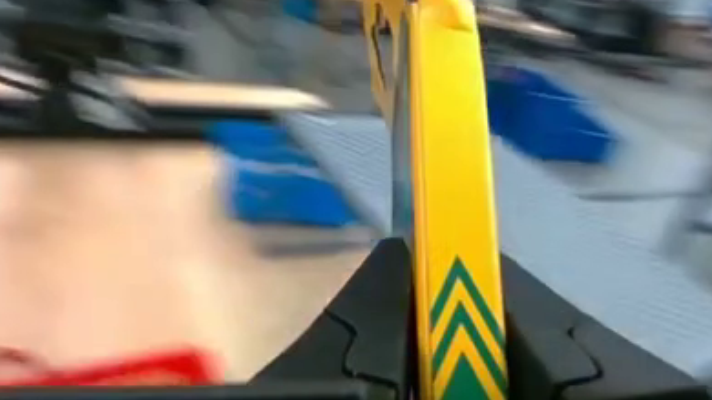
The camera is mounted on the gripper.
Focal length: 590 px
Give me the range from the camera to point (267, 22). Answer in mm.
2637

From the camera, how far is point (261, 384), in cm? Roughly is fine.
4

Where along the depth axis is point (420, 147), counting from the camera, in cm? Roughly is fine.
8

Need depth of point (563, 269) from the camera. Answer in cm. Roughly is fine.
38

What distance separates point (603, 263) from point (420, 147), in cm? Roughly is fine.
37

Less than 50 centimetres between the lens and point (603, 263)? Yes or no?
Yes.

